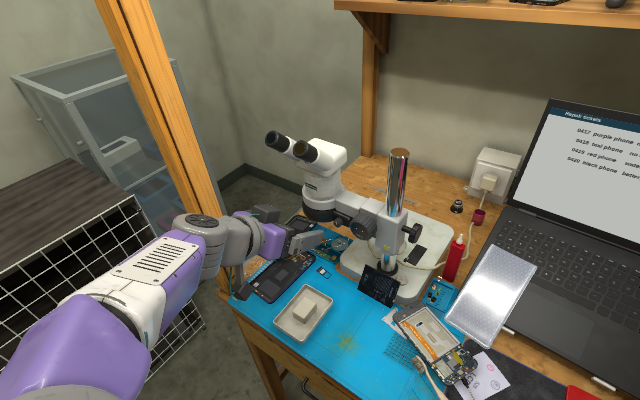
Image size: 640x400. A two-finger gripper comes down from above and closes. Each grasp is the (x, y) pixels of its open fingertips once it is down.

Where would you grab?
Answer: [[291, 325], [317, 299]]

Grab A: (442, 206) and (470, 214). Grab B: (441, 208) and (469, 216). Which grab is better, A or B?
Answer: A

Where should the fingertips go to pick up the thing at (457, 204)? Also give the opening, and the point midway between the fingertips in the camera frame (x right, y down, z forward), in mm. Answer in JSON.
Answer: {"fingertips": [[444, 205], [468, 212]], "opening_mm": 64, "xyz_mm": [370, 24, 887]}

